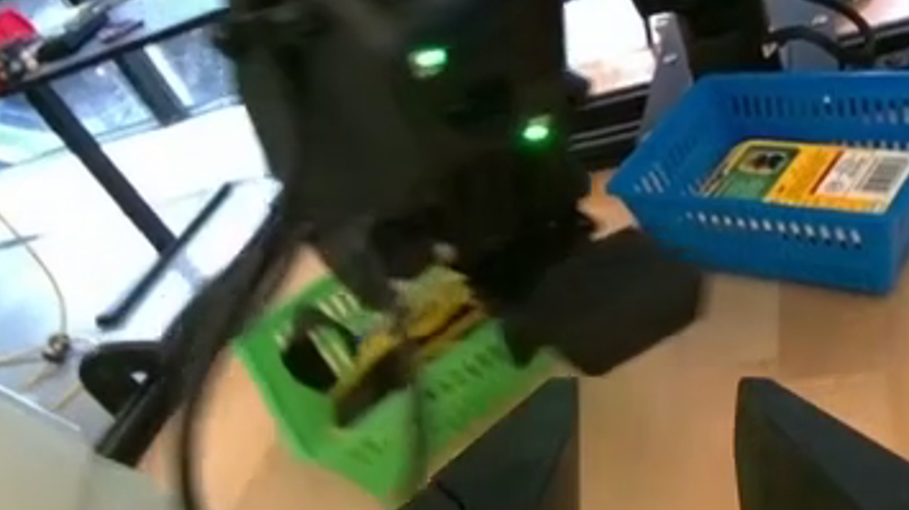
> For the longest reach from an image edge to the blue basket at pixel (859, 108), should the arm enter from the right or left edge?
left
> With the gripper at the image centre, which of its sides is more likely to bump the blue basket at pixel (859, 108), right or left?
right
